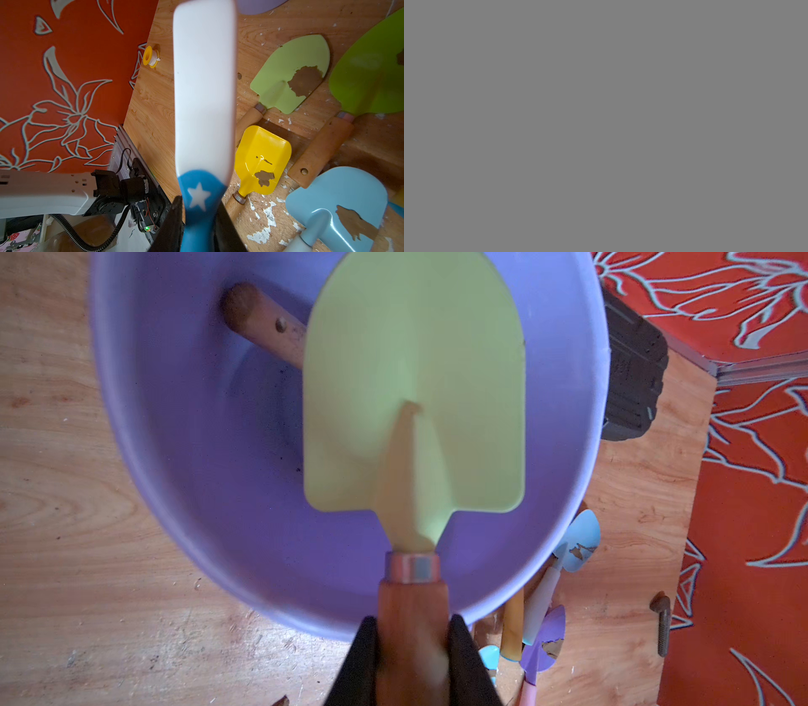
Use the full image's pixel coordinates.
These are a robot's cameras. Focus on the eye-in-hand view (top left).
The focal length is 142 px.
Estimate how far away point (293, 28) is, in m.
0.207
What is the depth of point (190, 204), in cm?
6.9
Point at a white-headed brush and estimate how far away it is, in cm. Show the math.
Location: (204, 87)
Edges: (175, 126), (234, 126)
Size in the image = 234 − 175 = 59 px
Real size ≈ 2.7 cm
Distance = focal length × real size ÷ size in the image = 142 × 2.7 ÷ 59 = 6.5 cm
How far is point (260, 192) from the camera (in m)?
0.211
